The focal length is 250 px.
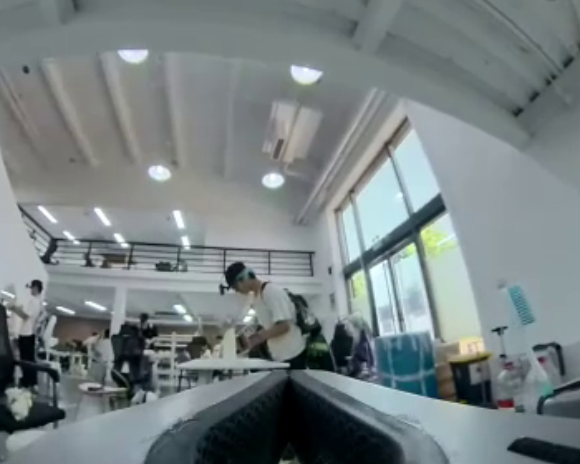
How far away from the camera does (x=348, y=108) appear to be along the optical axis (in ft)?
16.689

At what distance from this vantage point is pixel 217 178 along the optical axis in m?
6.883

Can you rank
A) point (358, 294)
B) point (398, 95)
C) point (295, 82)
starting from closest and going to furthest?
point (398, 95) < point (295, 82) < point (358, 294)

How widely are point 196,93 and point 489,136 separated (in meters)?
5.258

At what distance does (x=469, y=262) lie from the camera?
2.517m

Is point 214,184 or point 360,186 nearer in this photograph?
point 360,186

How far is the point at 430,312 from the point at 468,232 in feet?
4.528

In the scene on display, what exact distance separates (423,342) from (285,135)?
170.44 inches

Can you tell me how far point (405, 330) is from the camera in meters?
3.803

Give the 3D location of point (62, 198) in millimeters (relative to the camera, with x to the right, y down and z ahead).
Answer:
(-6014, -999, 5234)

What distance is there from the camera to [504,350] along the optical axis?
6.260 ft

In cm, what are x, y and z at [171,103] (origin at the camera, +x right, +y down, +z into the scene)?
(-250.6, -279.0, 478.0)

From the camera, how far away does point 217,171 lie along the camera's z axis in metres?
6.948

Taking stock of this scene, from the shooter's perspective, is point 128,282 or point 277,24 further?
point 128,282

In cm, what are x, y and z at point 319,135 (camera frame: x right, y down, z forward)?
(69.1, -230.3, 575.9)

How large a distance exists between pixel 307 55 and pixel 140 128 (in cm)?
581.2

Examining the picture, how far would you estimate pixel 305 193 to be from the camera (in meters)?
7.497

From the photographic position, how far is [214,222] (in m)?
6.419

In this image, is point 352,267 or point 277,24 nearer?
point 277,24

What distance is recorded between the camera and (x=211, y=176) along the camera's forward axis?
22.422 feet

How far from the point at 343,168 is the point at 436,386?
14.864 ft

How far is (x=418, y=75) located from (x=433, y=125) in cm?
212.6

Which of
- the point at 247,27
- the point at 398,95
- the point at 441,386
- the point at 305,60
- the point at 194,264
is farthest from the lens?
the point at 194,264
